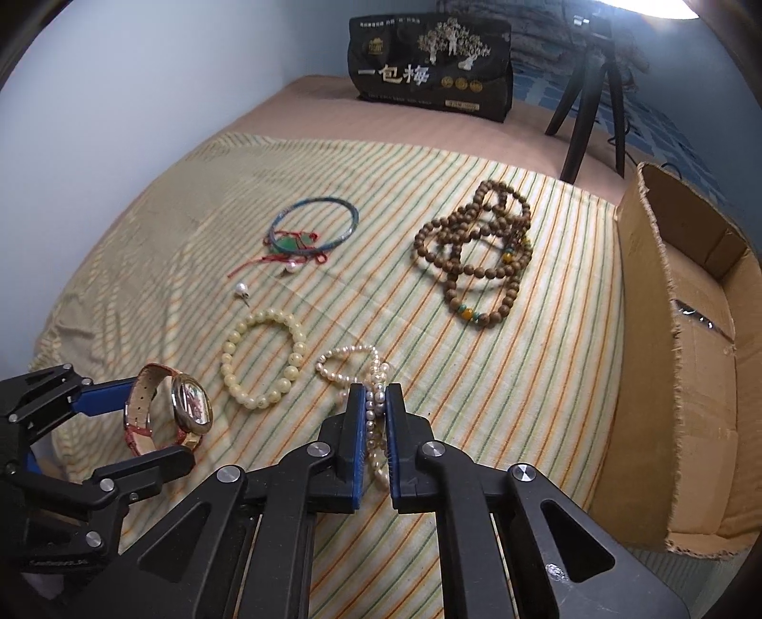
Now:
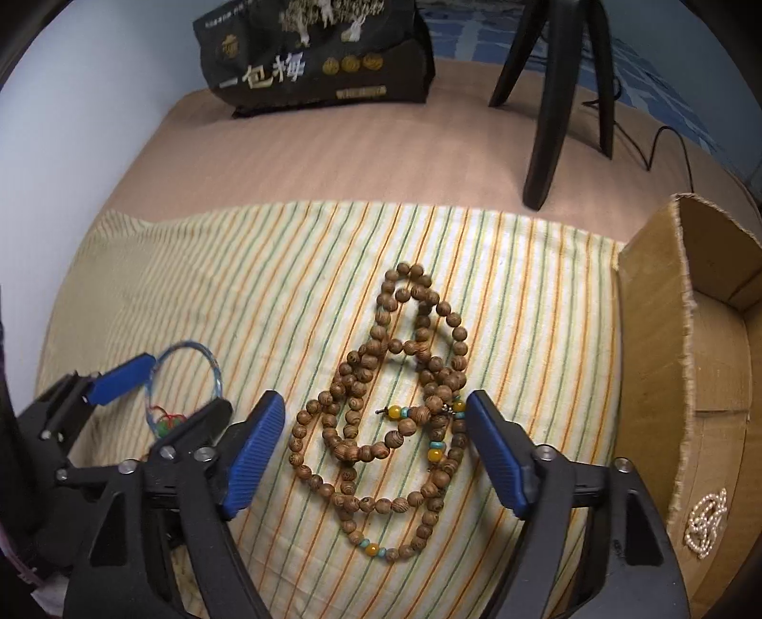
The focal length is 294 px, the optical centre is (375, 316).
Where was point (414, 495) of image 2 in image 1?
[500, 269]
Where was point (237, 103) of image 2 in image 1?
[364, 90]
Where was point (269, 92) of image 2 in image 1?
[396, 87]
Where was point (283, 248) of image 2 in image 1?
[412, 164]
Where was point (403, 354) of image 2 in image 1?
[491, 212]
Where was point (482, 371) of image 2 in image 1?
[535, 234]
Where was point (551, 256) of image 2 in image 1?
[574, 201]
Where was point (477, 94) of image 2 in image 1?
[538, 125]
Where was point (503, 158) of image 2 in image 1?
[549, 158]
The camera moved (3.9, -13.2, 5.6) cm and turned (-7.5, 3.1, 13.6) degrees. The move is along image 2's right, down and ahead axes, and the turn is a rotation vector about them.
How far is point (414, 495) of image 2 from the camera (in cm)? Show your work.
Match in image 1: (500, 269)
Lens distortion: too large to triangulate
Depth by eye ≈ 9.9 cm
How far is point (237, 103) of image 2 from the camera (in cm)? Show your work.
Match in image 1: (364, 90)
Lens distortion: too large to triangulate
Depth by eye ≈ 23.9 cm
